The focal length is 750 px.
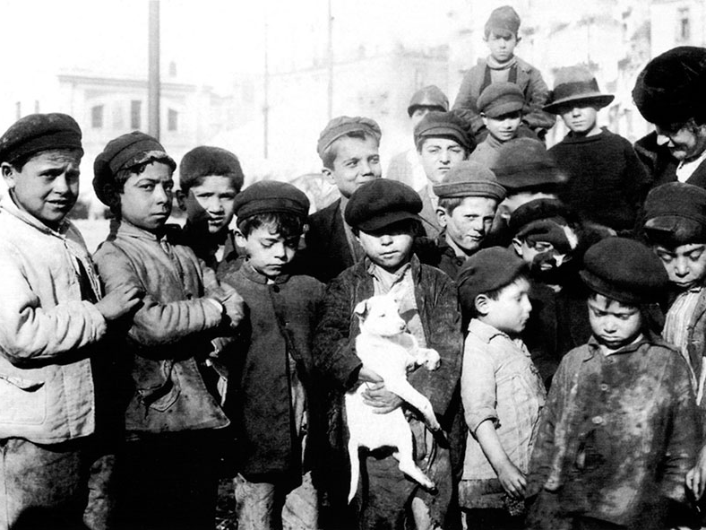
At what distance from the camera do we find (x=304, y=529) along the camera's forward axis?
3563 mm

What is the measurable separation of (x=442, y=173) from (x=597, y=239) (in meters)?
1.12

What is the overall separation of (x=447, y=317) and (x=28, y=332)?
1675 mm

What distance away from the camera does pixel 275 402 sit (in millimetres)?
3397

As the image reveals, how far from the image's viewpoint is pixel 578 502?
9.41 feet

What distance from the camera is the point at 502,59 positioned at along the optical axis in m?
6.42

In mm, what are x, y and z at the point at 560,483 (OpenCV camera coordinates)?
(808, 852, 2904)

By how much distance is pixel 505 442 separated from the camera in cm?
322

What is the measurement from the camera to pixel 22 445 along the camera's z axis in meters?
2.78

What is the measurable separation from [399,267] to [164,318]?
1045 millimetres

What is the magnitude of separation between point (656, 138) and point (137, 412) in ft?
9.86

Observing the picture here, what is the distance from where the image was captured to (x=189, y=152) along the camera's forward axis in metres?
4.16

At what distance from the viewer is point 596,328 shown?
9.71 feet

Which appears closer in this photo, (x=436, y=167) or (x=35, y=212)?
(x=35, y=212)

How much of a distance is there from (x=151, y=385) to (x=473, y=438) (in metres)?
1.40

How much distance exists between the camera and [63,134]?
302 centimetres

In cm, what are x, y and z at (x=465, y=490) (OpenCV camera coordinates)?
(49, 99, 326)

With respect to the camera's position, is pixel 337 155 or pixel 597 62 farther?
pixel 597 62

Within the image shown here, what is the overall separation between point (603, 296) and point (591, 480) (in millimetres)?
707

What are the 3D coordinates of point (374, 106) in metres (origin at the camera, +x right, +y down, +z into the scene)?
(0.59, -4.43, 20.88)

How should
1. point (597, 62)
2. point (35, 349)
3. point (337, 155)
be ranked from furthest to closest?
point (597, 62), point (337, 155), point (35, 349)

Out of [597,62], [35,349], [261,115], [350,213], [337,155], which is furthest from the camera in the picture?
[261,115]

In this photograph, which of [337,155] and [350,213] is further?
[337,155]
